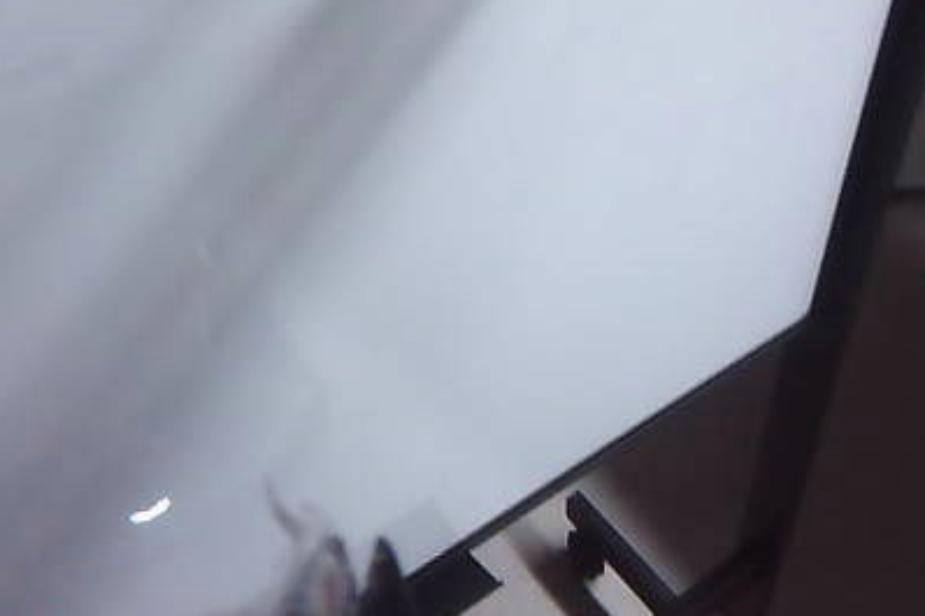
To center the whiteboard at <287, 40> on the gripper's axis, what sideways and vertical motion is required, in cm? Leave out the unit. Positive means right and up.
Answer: [-5.3, -6.6]
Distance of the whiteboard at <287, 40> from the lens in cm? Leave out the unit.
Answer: 37.6
